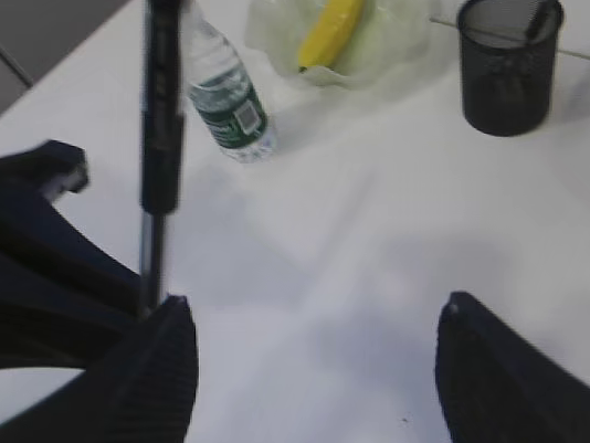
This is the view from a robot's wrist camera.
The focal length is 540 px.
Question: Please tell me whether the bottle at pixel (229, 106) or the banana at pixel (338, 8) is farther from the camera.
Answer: The farther one is the banana.

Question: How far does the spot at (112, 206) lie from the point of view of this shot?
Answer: Its depth is about 59.7 cm.

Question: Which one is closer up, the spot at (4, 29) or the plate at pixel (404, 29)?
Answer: Going with the plate at pixel (404, 29).

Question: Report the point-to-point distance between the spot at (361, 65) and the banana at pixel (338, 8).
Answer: They're about 7.2 cm apart.

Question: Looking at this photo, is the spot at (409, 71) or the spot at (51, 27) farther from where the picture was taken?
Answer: I'd go with the spot at (51, 27).

